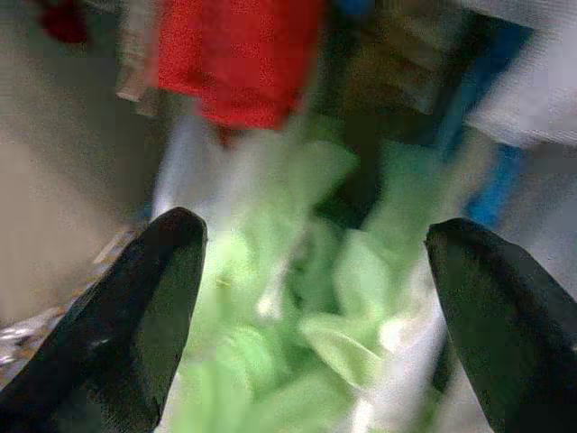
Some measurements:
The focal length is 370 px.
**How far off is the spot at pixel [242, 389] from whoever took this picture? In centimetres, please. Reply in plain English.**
Along the camera's viewing axis, the spot at pixel [242, 389] is 32.2 cm out.

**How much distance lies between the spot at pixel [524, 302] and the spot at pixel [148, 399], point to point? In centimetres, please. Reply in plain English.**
A string stretched from the spot at pixel [524, 302] to the spot at pixel [148, 399] would measure 7.0 cm.

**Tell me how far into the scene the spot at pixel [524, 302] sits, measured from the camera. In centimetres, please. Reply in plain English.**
The spot at pixel [524, 302] sits 6.3 cm from the camera.

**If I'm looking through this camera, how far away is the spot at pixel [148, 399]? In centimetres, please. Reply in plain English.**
The spot at pixel [148, 399] is at a depth of 6.7 cm.

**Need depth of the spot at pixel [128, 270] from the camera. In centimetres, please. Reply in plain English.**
The estimated depth of the spot at pixel [128, 270] from the camera is 6.6 cm.

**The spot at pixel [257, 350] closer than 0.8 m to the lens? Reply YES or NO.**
YES

